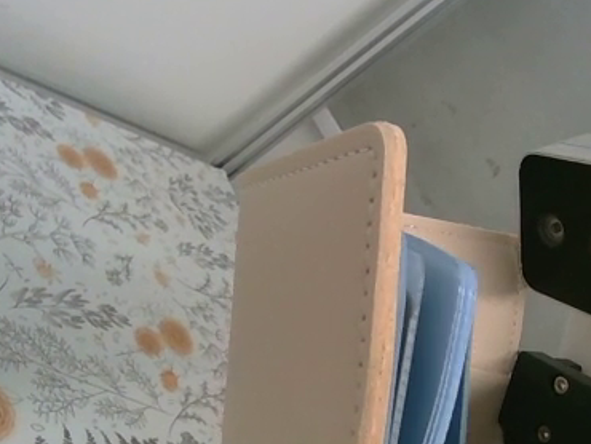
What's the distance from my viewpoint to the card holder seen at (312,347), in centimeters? I'd say 9.7 cm.
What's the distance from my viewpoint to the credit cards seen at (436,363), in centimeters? I'd say 11.0 cm.
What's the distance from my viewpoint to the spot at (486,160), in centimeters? I'd say 82.1 cm.
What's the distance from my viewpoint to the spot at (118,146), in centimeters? I'd say 71.6 cm.
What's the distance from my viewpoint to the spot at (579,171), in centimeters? I'd say 15.2 cm.
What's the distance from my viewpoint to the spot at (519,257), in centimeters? I'd say 17.6 cm.
